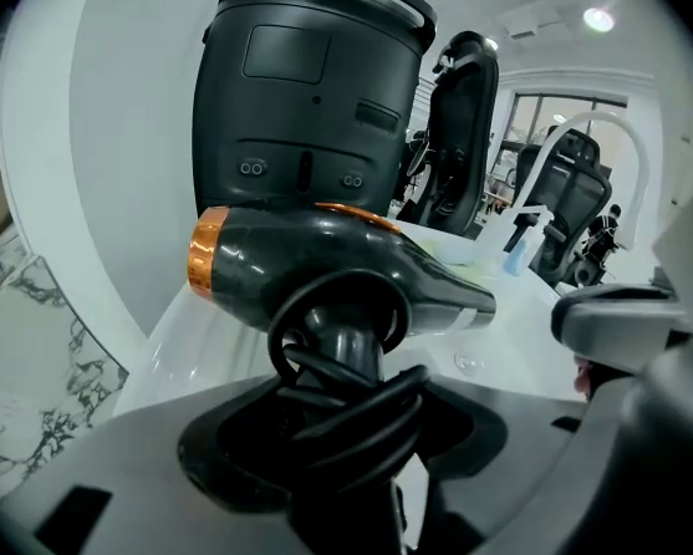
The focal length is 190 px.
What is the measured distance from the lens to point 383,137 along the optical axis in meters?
0.398

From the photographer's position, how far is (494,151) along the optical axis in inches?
163.18

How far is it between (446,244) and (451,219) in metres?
0.294

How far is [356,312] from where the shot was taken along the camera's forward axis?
0.094 m

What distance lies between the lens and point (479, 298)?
0.446 ft

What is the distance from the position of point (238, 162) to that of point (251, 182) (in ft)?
0.175

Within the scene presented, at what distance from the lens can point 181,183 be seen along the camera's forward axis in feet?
0.789

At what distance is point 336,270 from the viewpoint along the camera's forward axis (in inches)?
3.54

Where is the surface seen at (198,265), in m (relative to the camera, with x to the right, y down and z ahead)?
(-0.079, -0.006, 0.084)

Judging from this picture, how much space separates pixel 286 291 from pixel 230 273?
0.030 metres

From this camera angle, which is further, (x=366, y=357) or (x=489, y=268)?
(x=489, y=268)

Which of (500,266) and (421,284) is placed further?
(500,266)

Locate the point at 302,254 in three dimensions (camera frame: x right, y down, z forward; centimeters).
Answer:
(-2.1, -1.1, 8.9)

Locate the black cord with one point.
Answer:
[351,412]

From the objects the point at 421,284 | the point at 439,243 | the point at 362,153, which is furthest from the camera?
the point at 362,153

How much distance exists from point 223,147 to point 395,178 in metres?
0.449

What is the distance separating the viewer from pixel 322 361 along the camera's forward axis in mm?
77

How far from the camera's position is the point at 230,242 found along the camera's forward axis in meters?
0.086
